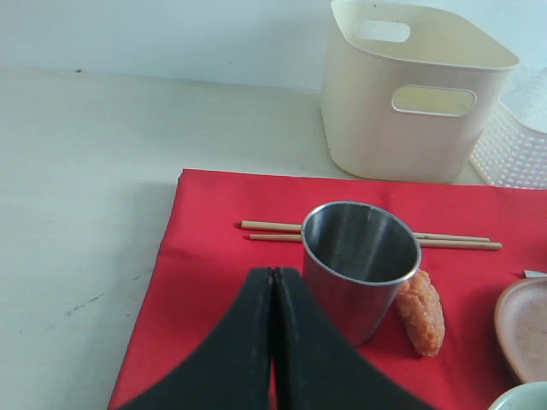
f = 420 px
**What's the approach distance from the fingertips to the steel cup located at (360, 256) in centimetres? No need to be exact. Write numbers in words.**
eighteen centimetres

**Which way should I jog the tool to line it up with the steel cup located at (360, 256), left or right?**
right

